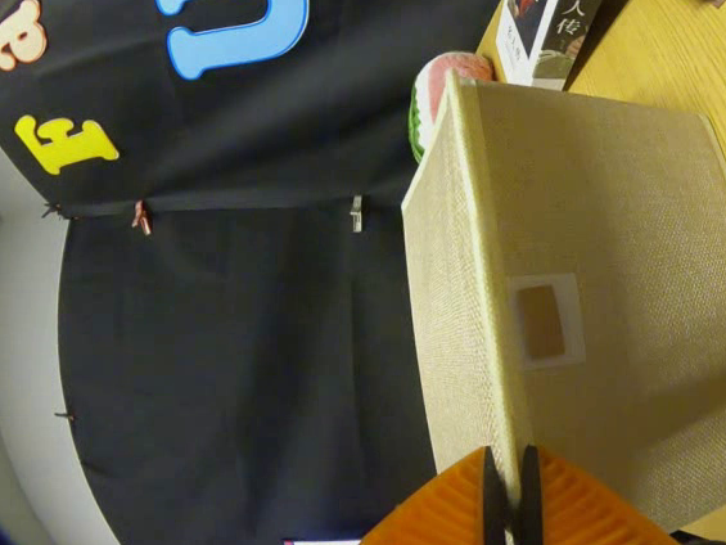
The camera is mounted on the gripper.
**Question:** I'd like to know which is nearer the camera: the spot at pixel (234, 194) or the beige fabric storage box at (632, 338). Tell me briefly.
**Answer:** Closer: the beige fabric storage box at (632, 338)

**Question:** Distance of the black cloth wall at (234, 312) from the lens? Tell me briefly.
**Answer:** Roughly 109.9 cm from the viewpoint.

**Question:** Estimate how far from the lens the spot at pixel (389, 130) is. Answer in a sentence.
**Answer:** The camera is 96.8 cm from the spot at pixel (389, 130).

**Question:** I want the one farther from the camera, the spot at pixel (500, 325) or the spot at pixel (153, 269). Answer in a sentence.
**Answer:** The spot at pixel (153, 269) is farther.

